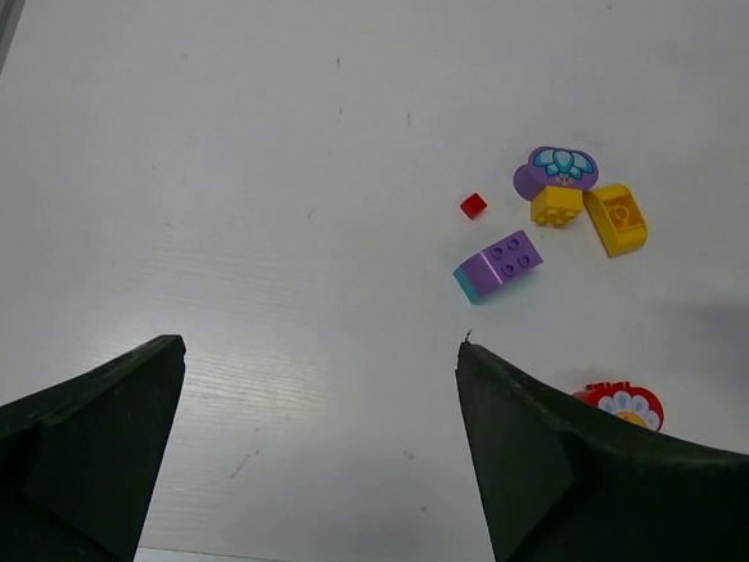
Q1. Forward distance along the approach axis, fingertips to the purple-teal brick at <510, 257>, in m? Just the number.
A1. 0.193

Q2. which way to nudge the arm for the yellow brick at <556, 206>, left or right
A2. right

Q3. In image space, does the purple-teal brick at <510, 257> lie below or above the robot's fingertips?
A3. above

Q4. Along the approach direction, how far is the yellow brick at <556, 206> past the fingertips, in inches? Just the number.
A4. 9.6

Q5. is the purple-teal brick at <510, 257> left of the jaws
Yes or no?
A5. no

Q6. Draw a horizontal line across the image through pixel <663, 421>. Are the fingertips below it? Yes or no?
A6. no

